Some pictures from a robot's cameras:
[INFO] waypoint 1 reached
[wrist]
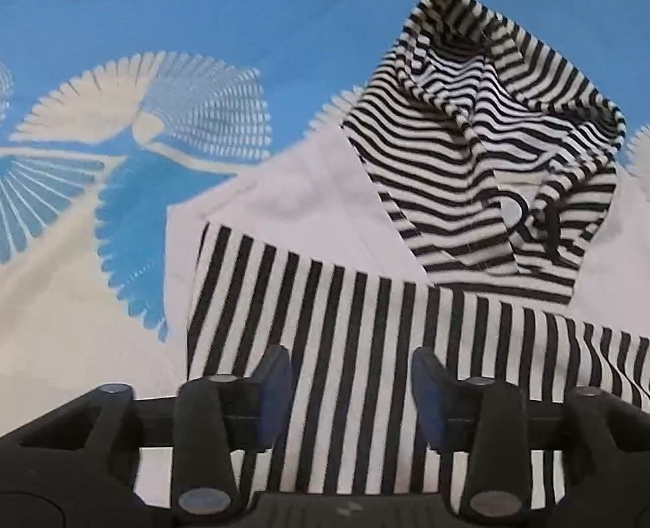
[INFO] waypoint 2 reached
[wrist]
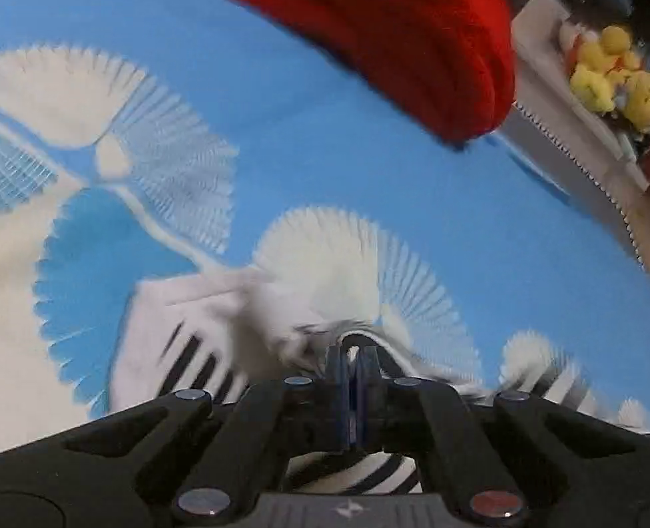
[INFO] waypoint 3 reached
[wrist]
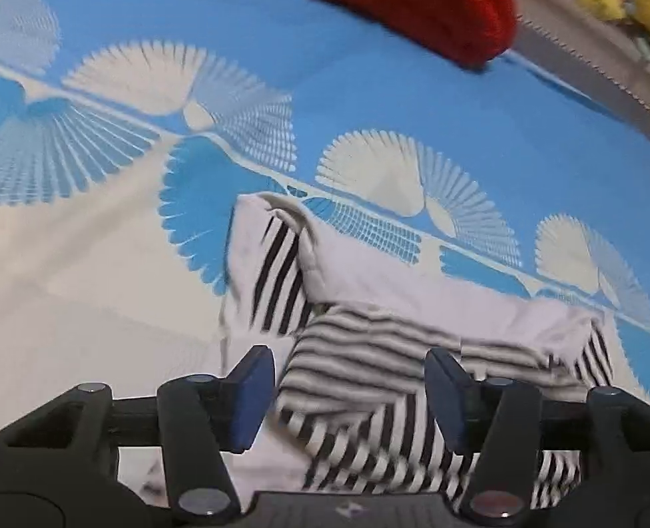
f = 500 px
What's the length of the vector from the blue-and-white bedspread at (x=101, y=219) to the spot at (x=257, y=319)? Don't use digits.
fifteen centimetres
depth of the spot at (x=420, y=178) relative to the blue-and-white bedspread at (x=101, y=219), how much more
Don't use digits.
twenty-one centimetres
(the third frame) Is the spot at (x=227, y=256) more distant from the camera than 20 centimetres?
yes
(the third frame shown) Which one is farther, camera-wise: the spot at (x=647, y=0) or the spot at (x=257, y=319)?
the spot at (x=647, y=0)
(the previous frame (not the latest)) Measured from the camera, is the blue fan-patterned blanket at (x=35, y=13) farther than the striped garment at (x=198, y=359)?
yes
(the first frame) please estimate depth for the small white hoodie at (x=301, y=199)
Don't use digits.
thirty-seven centimetres
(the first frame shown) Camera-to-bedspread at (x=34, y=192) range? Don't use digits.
thirty-eight centimetres
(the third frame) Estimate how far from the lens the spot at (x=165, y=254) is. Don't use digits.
thirty-eight centimetres
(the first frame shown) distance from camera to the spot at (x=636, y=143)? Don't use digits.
forty-four centimetres
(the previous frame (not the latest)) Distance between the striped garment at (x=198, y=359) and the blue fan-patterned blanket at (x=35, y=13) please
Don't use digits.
thirty-eight centimetres
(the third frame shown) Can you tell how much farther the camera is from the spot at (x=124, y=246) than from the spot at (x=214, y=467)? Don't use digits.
thirty centimetres
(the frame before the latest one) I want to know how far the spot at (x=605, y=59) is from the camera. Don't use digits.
one hundred twenty-three centimetres
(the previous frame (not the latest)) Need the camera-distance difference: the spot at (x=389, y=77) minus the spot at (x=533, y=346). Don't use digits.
eleven centimetres
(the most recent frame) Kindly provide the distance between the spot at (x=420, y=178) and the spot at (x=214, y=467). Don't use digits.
fifty-five centimetres
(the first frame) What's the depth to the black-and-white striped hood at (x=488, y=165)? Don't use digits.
thirty-seven centimetres
